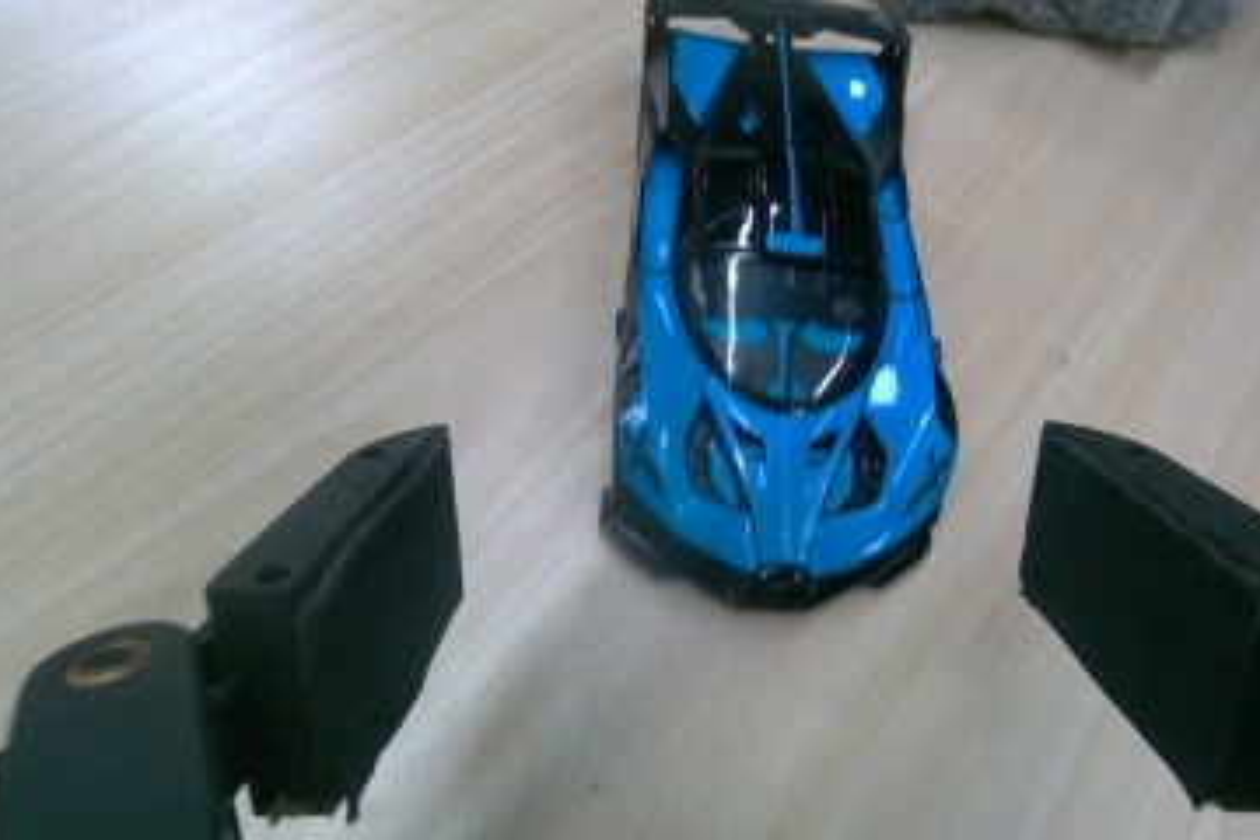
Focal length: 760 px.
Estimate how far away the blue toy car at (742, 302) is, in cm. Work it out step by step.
True size ≈ 6.2 cm
Edge pixels: (628, 302), (925, 302)
Size in the image = 925 - 628 = 297 px
Depth = focal length * true size / size in the image = 760 * 6.2 / 297 = 15.9 cm
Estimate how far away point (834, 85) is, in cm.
18.0
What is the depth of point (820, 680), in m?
0.146
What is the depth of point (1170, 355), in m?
0.196
